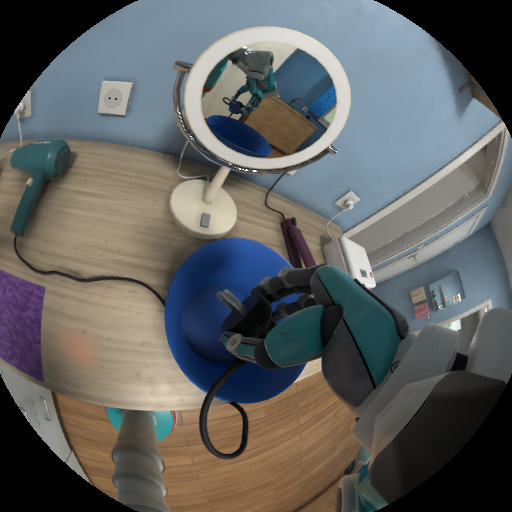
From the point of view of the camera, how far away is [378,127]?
28.2cm

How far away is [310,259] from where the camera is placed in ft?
1.237

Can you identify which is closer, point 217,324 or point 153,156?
point 217,324

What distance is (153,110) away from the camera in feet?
0.741

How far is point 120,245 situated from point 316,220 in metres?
0.613

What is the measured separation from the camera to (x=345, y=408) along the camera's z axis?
1.191 m

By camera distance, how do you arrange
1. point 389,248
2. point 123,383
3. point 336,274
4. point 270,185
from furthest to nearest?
point 389,248 > point 270,185 > point 123,383 > point 336,274

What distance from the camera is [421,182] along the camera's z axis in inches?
16.89

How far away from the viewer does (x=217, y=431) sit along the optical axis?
24.65 inches

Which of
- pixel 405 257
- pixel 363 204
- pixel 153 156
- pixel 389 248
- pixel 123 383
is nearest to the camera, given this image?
pixel 123 383

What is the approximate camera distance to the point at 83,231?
0.177 m

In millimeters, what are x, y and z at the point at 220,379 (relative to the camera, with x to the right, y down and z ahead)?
(-23, 80, 88)

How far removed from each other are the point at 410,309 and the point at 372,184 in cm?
265.1

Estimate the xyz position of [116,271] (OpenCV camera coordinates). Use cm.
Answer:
(-21.3, 2.4, 19.7)

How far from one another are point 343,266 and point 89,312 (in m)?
0.582

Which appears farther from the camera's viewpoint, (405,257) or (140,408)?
(405,257)

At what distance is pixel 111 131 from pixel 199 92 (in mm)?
324

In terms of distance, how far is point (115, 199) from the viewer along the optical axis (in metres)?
0.230

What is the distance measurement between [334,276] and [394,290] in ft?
10.199

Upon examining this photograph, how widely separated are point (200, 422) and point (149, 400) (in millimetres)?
171

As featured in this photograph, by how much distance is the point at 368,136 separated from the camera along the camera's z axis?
0.316 meters

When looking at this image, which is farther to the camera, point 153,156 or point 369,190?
point 369,190

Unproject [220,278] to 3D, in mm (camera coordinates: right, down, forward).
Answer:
(-58, 37, 272)
